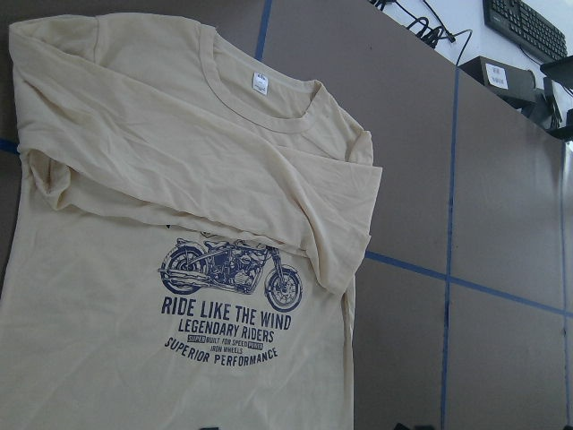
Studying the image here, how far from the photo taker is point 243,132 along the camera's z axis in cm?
49.1

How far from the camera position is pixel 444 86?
750 millimetres

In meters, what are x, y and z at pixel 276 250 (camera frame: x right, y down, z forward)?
(-0.013, 0.039, 0.498)

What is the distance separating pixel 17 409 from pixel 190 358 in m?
0.149

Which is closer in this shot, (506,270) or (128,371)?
(128,371)

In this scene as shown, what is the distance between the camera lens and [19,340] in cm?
34.4

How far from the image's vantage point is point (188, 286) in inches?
16.98

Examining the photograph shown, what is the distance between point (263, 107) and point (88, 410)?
1.223 feet

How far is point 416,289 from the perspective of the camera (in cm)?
63.0

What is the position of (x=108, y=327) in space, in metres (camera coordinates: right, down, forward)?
(-0.164, 0.101, 0.383)

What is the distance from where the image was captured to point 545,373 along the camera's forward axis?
804mm

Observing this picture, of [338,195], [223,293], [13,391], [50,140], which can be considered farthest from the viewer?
[338,195]

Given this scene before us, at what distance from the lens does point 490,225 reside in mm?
768

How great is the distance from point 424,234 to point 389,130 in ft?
0.567

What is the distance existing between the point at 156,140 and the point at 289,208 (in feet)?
0.562

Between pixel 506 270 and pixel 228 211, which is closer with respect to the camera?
pixel 228 211

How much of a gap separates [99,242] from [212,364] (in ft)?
0.549

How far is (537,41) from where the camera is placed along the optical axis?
47.21 inches

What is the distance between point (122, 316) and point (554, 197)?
940 mm

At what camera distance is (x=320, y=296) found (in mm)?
524

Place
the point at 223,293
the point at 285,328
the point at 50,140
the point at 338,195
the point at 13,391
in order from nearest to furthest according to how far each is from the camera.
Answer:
the point at 13,391 → the point at 50,140 → the point at 223,293 → the point at 285,328 → the point at 338,195

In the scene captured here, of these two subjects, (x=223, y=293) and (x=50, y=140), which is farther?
(x=223, y=293)

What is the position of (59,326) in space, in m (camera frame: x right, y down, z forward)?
(-0.198, 0.095, 0.361)
